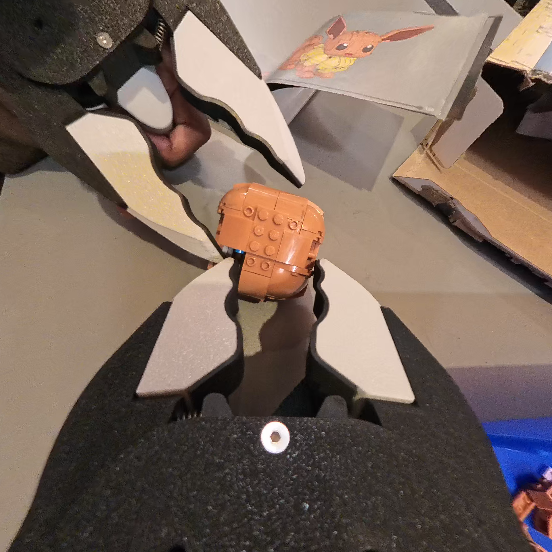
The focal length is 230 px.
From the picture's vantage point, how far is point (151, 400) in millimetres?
60

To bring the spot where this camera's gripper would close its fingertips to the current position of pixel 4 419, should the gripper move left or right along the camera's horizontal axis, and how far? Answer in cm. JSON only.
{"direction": "left", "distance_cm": 14.5}

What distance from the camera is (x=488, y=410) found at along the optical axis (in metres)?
0.16

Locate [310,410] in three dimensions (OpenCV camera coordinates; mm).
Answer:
(21, 84, 144)

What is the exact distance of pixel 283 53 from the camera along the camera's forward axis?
28.9 cm

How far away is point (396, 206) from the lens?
0.713 ft

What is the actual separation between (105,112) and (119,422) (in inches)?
5.05

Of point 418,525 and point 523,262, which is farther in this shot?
point 523,262

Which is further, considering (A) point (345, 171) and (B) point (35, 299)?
(A) point (345, 171)

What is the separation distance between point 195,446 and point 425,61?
0.851ft

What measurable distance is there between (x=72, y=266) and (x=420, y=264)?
26.5 centimetres

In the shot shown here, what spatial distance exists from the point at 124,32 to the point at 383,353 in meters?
0.17

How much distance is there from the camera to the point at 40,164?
0.19 metres

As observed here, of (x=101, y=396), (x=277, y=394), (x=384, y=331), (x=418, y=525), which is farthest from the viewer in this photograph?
(x=277, y=394)

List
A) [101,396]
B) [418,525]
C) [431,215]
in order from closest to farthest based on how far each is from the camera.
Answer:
1. [418,525]
2. [101,396]
3. [431,215]

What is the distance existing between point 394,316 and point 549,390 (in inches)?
7.27

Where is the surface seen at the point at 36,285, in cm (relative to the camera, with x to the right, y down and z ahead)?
(-15.7, 0.6, 15.1)

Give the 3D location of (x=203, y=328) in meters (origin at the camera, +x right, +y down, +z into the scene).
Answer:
(-0.025, 0.018, 0.081)

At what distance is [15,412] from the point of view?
0.411 ft

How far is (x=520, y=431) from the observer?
0.287ft

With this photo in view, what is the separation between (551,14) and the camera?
23.8 centimetres

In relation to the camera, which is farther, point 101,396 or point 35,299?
point 35,299

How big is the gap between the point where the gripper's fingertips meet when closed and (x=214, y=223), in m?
0.07

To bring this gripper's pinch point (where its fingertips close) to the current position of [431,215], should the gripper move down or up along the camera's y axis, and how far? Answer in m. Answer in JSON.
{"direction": "up", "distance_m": 0.049}

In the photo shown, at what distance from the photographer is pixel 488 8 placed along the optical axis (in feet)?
1.40

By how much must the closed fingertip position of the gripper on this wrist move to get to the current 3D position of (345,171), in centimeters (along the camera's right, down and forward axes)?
(6.9, -9.3, 8.2)

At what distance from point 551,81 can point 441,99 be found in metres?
0.12
